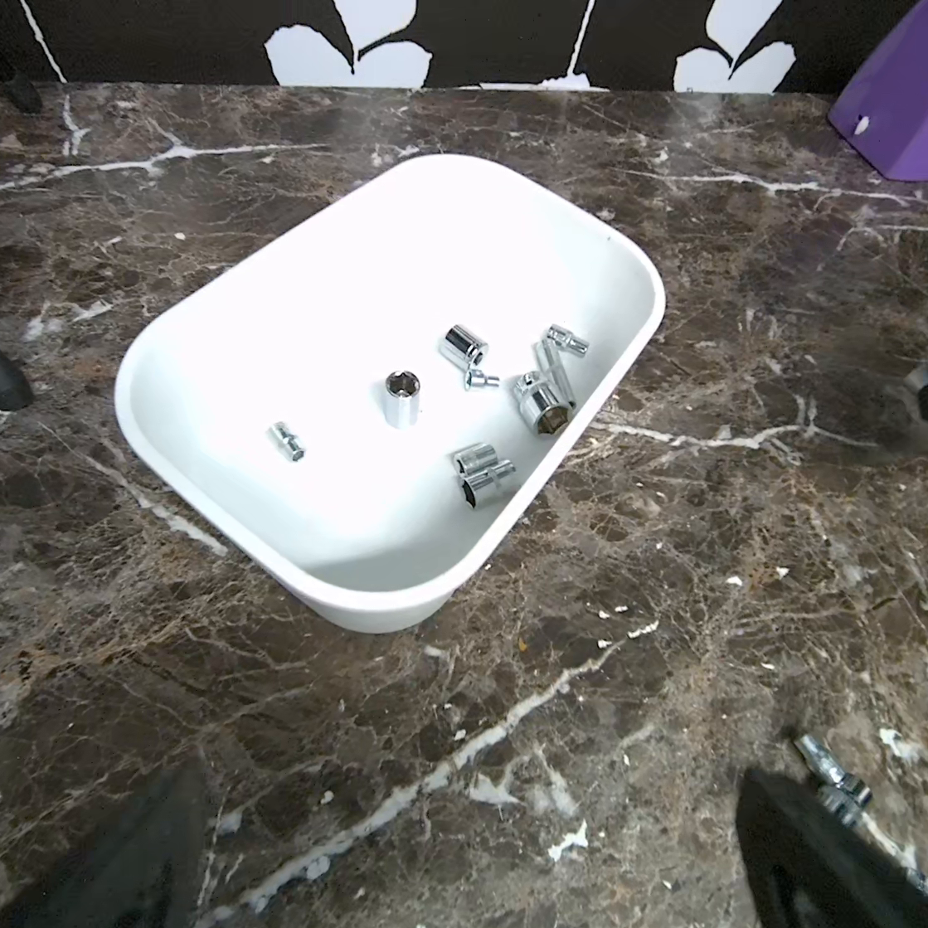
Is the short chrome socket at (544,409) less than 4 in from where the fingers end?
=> no
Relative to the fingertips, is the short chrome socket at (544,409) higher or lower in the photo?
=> higher
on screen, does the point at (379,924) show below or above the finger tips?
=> below
